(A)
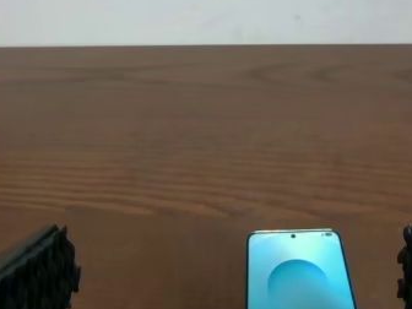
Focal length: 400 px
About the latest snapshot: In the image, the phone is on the right.
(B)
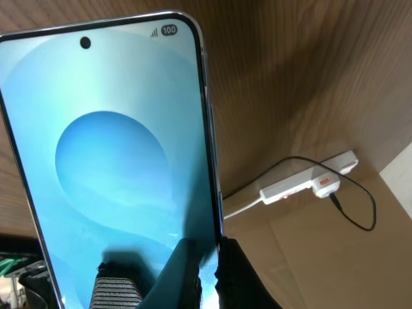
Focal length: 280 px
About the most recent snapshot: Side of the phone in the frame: left.
